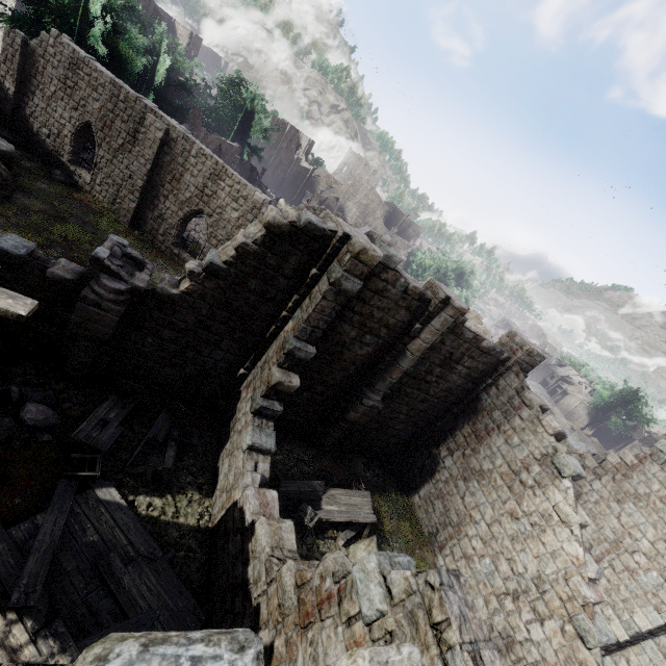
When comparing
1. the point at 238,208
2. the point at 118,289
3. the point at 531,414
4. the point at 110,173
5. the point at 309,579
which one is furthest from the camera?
the point at 110,173

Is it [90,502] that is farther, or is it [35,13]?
[35,13]

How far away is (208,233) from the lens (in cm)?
1920

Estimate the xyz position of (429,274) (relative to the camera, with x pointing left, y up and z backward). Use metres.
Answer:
(-17.24, 10.53, -59.66)

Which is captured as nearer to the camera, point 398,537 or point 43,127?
point 398,537

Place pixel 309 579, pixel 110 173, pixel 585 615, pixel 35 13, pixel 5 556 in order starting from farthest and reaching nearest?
pixel 35 13 > pixel 110 173 > pixel 585 615 > pixel 5 556 > pixel 309 579

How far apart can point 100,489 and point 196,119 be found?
116ft

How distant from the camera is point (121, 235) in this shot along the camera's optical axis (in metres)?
18.6

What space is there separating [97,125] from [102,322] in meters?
17.1

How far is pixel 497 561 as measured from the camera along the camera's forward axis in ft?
37.5

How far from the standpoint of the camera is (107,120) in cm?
1878

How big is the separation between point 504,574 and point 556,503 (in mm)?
3012

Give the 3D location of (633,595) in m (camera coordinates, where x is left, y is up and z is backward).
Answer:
(-10.62, -9.30, -11.78)

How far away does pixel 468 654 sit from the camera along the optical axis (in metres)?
3.25

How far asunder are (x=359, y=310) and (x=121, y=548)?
8730mm

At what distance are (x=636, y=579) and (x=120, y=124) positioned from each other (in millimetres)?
31406

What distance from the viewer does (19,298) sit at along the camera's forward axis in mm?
3971

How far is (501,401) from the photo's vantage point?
13625 mm

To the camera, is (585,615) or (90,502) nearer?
(90,502)

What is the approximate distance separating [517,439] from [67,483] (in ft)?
45.7

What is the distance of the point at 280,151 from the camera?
66.2 meters

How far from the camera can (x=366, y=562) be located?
4406 mm

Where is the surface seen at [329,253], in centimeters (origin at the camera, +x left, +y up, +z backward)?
(10, 227, -949)
